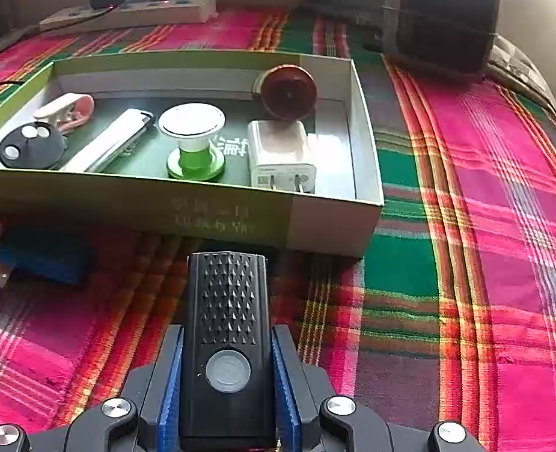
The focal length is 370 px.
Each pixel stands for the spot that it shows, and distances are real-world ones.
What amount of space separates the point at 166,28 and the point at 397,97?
0.287 meters

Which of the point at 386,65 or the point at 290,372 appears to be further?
the point at 386,65

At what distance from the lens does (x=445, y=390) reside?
0.416 ft

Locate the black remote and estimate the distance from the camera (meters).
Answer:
[227, 345], 0.102 meters

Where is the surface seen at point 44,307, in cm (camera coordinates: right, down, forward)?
(-10.2, 3.6, 13.7)

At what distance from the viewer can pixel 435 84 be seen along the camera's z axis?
1.057 ft

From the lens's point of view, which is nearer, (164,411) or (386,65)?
(164,411)

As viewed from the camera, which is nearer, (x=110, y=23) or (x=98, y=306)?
(x=98, y=306)

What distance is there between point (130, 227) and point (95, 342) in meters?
0.060

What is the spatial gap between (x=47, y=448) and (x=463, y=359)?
150 mm

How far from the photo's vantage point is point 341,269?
164 mm

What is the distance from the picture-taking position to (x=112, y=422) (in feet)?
0.213

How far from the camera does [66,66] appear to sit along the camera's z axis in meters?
0.247

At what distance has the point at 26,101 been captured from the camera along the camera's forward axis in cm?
21.9

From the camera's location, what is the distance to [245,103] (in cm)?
25.4

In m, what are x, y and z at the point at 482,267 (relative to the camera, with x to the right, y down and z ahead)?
(0.107, 0.020, 0.171)

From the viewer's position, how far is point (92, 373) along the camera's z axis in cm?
12.1

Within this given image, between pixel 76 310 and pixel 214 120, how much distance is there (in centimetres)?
11.3
